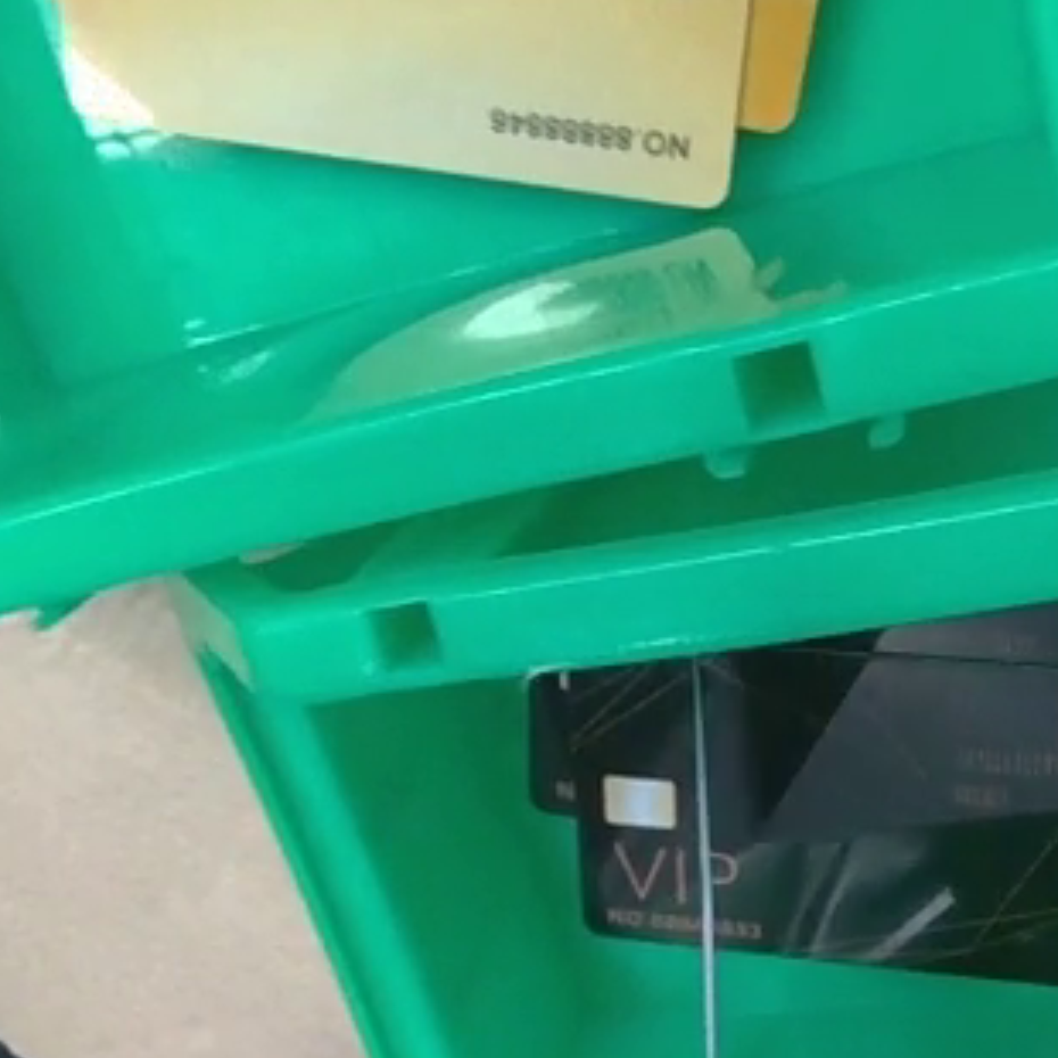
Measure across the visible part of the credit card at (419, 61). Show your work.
Real size ≈ 8.4 cm
Endpoints: (83, 61), (742, 61)
Size in the image = 742 - 83 = 659 px
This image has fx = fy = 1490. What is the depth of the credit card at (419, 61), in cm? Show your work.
Distance from the camera = focal length · real size / size in the image = 1490 · 8.4 / 659 = 19.0 cm
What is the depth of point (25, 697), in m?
0.253
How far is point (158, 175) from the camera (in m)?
0.200
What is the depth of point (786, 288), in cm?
13.4
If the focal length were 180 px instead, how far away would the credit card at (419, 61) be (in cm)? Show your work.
Distance from the camera = focal length · real size / size in the image = 180 · 8.4 / 659 = 2.3 cm
